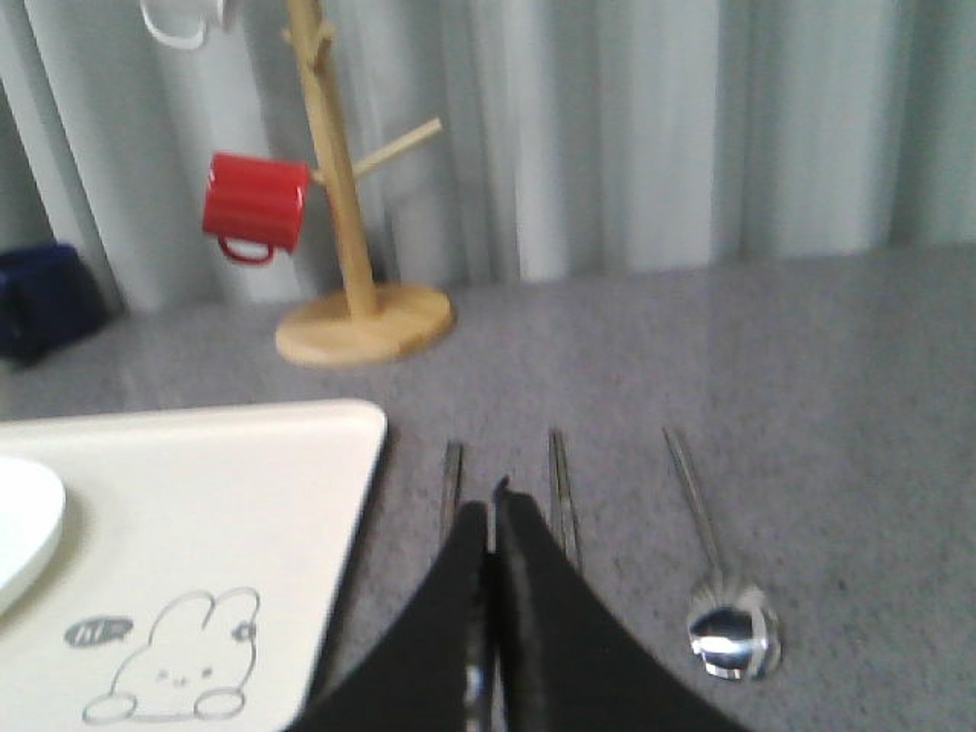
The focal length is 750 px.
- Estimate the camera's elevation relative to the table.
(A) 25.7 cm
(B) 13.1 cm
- A
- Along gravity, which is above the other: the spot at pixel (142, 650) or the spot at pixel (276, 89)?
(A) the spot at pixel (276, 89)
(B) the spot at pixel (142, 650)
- A
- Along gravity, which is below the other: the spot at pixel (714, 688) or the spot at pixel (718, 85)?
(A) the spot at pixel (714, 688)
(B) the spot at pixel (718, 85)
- A
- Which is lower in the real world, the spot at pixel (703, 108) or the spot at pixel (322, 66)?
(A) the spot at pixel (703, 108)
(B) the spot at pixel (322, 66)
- A
